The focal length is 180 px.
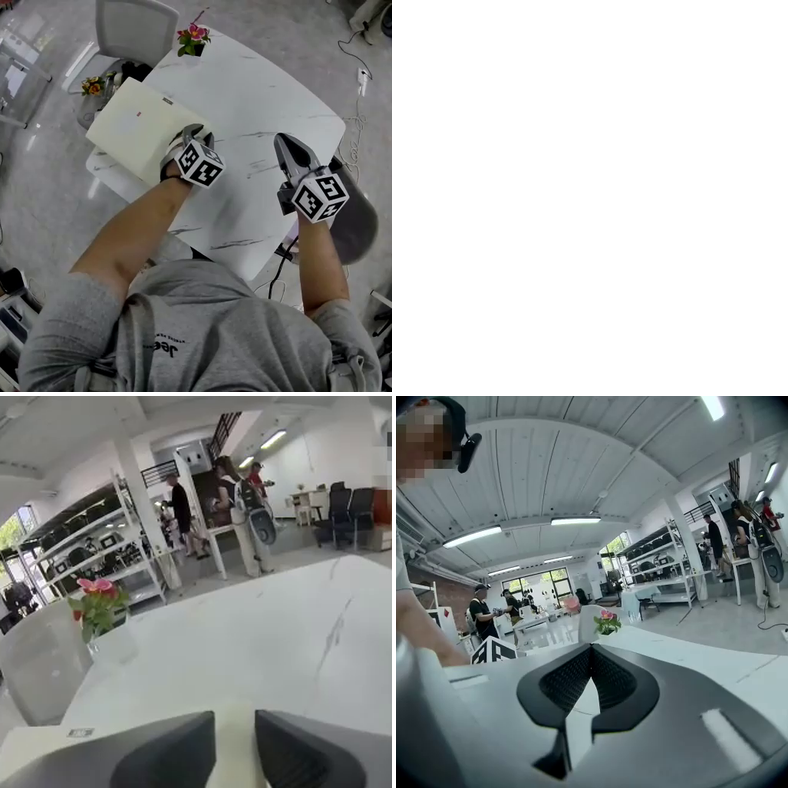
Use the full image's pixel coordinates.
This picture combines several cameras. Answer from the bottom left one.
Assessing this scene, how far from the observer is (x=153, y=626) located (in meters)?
0.414

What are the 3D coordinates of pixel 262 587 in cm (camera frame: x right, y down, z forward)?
(15.5, -1.3, 40.3)

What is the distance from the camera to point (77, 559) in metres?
2.701

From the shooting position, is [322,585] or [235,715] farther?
[322,585]

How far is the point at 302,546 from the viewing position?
10.094 feet

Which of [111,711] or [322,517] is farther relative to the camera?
[322,517]

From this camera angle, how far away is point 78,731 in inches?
7.69

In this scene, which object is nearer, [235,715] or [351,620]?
[235,715]

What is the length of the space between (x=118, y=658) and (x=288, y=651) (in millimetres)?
294

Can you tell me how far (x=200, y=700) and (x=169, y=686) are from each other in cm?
5.7

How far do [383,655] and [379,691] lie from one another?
0.057 meters

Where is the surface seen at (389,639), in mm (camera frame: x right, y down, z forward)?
(251, 53, 148)

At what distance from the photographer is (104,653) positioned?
0.301 m

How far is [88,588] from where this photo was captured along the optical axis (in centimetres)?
30.1

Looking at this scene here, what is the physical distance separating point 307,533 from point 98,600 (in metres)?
3.679

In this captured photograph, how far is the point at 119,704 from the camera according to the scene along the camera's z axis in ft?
0.744

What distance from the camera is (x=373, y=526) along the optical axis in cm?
194.7
